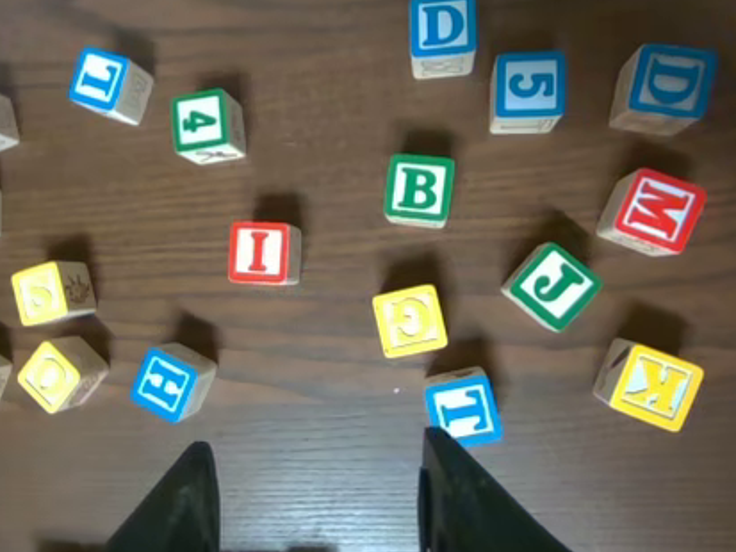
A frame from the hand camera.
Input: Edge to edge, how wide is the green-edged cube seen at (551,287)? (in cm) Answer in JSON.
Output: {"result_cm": 3.2}
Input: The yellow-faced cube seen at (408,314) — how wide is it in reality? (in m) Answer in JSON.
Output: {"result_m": 0.030}
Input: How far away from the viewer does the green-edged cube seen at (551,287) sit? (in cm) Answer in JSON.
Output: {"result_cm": 26.0}
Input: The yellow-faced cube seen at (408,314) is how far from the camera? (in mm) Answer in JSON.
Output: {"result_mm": 274}
